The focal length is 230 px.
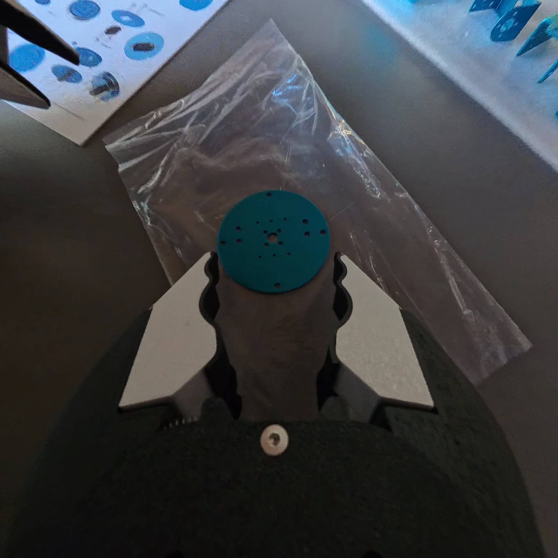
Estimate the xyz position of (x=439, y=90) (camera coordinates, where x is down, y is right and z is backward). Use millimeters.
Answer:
(-159, 136, -198)

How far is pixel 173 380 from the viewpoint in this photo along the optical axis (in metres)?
0.065

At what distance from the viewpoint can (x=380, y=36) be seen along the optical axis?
0.219 meters

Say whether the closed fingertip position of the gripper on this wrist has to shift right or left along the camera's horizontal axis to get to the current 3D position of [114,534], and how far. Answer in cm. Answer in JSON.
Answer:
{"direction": "left", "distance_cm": 2.6}

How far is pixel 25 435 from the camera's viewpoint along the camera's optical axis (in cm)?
14.1

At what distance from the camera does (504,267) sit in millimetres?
154

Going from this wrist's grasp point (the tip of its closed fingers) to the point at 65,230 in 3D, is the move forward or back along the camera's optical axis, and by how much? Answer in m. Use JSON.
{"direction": "forward", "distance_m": 0.028}

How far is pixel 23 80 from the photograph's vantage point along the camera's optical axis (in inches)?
5.24

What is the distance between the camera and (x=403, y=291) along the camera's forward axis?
154 millimetres

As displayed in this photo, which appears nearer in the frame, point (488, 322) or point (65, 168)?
point (488, 322)

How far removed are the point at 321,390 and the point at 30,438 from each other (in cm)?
17.7

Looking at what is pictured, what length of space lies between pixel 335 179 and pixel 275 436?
175mm

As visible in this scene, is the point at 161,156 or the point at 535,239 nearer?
the point at 535,239

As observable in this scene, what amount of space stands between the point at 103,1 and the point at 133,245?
0.297 meters

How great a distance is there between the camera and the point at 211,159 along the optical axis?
191mm

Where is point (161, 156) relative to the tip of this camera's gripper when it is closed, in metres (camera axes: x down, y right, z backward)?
(-0.086, -0.097, -0.042)

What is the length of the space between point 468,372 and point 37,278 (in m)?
0.294

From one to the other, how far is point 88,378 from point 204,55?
29.2 cm

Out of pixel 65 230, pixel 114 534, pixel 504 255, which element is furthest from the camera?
pixel 65 230

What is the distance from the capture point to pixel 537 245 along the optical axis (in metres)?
0.157

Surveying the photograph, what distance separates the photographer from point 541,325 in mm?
143

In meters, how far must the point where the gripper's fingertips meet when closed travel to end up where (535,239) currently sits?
0.174

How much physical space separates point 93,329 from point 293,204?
0.531ft

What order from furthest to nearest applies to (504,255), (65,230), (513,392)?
(65,230), (504,255), (513,392)

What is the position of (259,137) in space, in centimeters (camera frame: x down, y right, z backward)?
(-11.8, -1.7, -19.5)

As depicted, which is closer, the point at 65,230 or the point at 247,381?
the point at 247,381

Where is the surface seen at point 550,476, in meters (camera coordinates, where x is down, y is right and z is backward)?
(0.103, 0.142, -0.122)
